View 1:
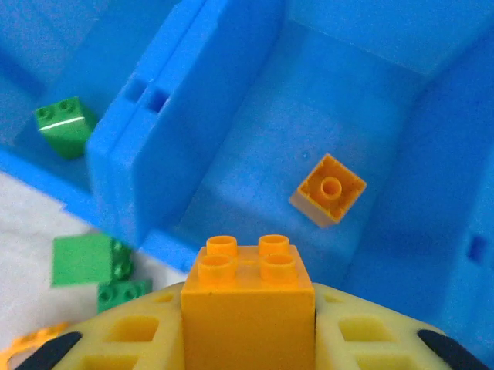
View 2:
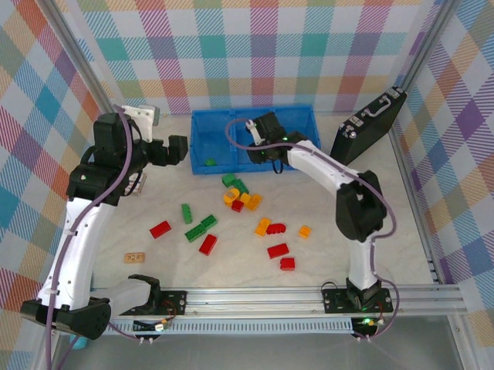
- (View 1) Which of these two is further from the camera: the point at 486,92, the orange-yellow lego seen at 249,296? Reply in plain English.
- The point at 486,92 sits farther back.
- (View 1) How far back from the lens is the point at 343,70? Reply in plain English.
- Depth: 25.4 cm.
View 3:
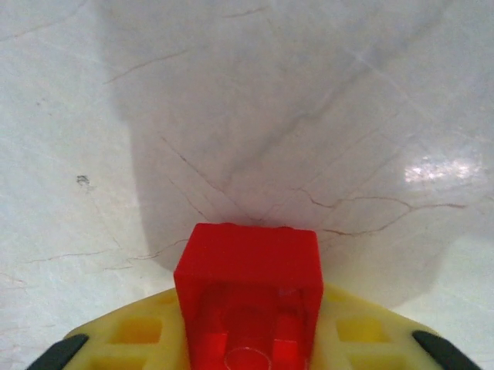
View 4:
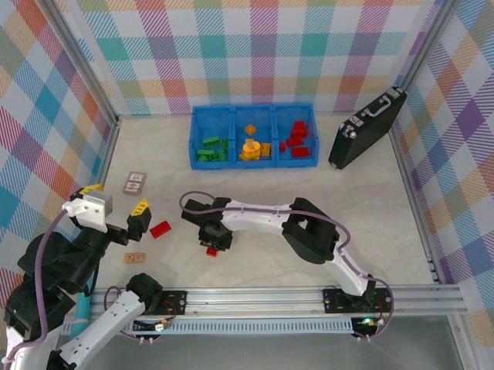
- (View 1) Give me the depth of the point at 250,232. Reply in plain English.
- Depth: 22.6 cm.
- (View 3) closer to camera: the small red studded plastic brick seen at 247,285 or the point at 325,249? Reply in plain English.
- Looks like the small red studded plastic brick seen at 247,285.
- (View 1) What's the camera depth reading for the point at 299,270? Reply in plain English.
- Close to 7.9 cm.
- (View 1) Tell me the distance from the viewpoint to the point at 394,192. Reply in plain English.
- Looks like 20.3 cm.
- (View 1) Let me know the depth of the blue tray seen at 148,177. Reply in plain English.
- Roughly 14.4 cm from the viewpoint.
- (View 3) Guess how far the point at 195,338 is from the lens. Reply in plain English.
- I'd say 6.5 cm.
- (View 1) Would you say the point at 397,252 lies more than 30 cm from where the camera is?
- Nope.
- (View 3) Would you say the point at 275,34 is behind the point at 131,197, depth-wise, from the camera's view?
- Nope.
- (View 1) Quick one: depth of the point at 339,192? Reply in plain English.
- About 19.2 cm from the camera.
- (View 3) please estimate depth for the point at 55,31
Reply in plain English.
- Its depth is about 7.0 cm.
